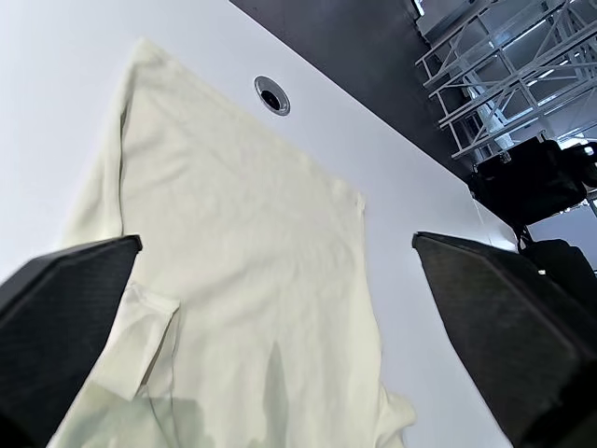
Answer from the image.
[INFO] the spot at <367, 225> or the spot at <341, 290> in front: the spot at <341, 290>
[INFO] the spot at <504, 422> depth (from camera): 6.1 centimetres
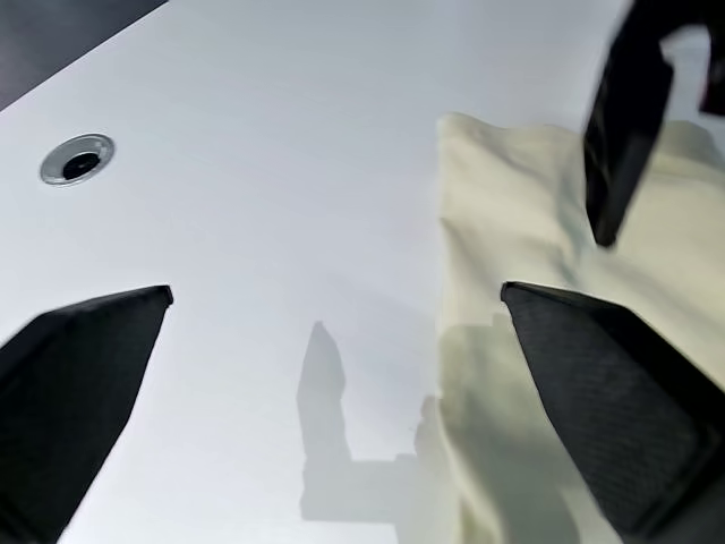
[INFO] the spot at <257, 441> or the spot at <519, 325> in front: the spot at <519, 325>
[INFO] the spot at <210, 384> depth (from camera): 19.0 centimetres
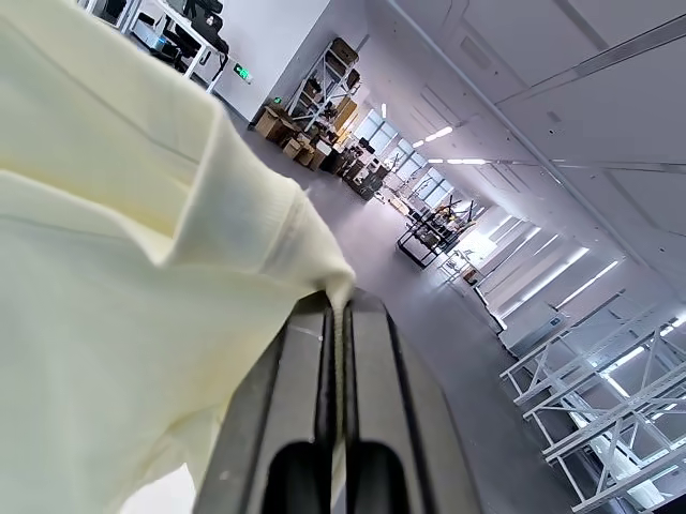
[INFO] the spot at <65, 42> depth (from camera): 8.2 centimetres
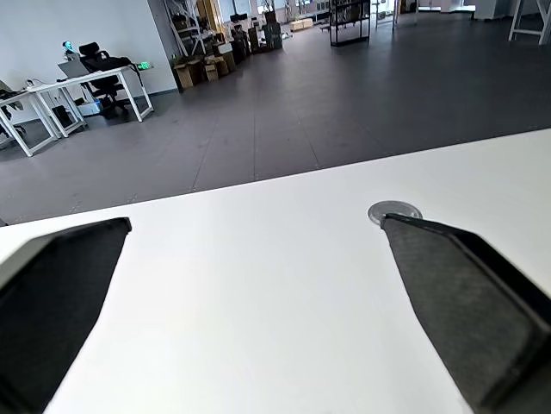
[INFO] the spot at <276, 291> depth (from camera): 30.3 centimetres
